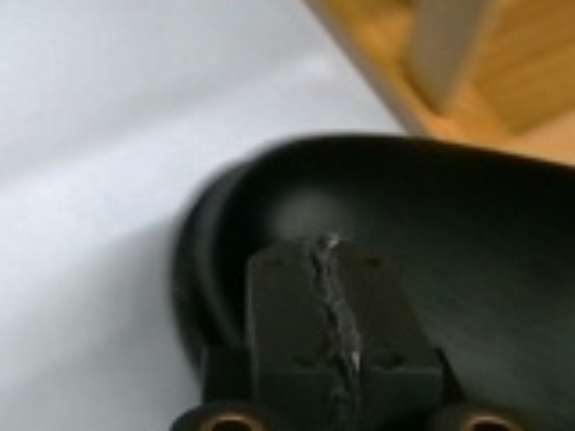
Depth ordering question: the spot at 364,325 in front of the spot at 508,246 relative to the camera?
Yes.

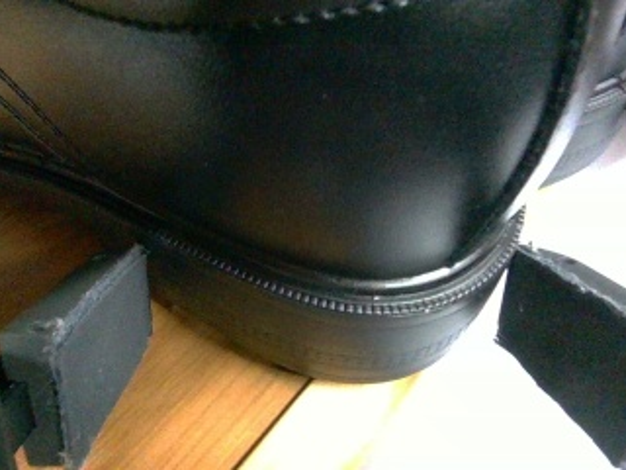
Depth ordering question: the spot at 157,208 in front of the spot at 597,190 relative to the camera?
Yes.

